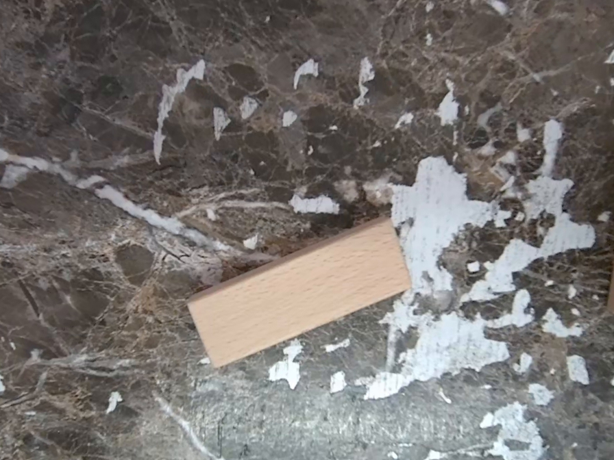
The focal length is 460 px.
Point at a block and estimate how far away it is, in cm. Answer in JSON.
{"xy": [349, 271], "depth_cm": 18.8}
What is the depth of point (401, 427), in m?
0.21
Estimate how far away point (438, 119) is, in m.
0.19
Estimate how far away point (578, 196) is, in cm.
19.9
